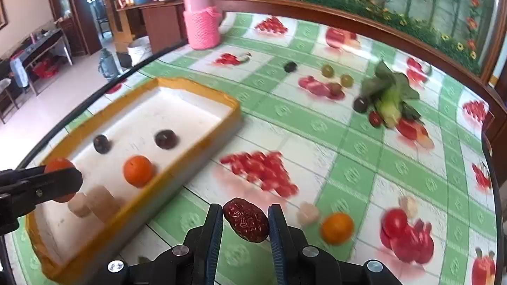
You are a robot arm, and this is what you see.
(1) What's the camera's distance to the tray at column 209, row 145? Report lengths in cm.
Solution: 22.7 centimetres
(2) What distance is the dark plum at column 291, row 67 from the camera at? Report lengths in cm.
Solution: 37.3 centimetres
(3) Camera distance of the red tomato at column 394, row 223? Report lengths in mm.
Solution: 167 millimetres
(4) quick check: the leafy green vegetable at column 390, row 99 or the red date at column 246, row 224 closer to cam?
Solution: the red date
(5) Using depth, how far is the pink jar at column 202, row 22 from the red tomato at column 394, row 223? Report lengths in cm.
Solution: 49.0 centimetres
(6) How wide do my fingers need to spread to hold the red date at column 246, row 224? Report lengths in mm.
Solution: 19 millimetres
